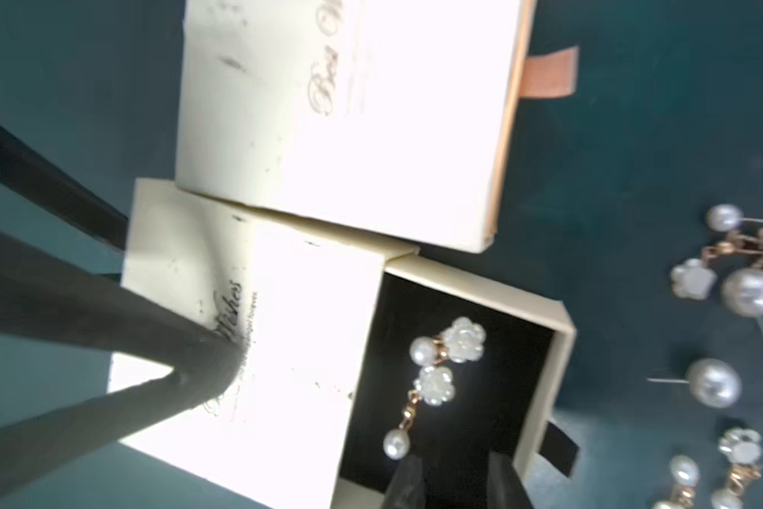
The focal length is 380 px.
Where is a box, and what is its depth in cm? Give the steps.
Location: (355, 40)
Edges: (185, 34), (518, 94)
Size in pixels = √((518 − 185)² + (94 − 34)²) = 338 px
Actual size ≈ 9.1 cm
Depth = focal length × actual size / size in pixels = 380 × 9.1 / 338 = 10.2 cm
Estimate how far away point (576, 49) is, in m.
0.121
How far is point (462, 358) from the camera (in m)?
0.125
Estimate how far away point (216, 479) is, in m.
0.113
